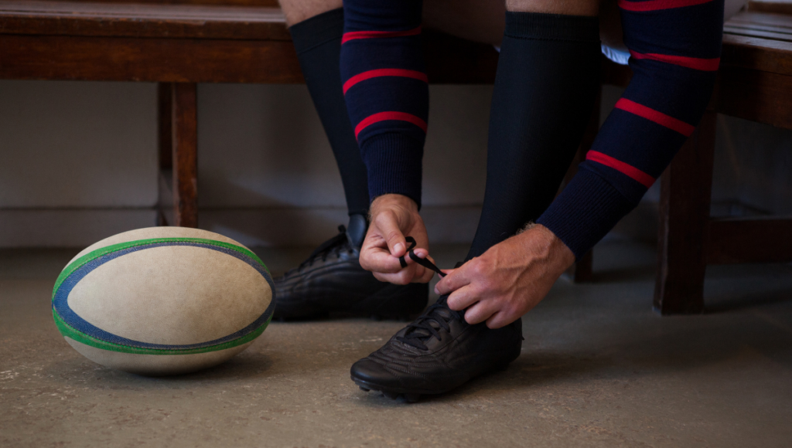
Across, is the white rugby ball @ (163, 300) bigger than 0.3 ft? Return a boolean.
true
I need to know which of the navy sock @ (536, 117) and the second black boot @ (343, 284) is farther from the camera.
second black boot
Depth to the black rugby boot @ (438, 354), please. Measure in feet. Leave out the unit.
4.6
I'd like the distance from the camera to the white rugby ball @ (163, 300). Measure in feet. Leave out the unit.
4.5
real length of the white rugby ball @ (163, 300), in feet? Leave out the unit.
0.9
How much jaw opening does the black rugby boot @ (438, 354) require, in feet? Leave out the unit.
0.3
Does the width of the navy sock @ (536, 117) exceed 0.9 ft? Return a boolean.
false
